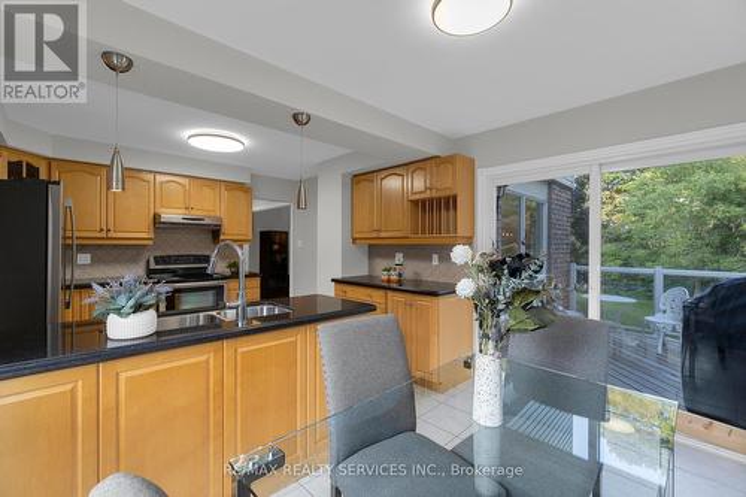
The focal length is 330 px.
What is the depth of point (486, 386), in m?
1.266
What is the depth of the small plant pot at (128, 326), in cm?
146.5
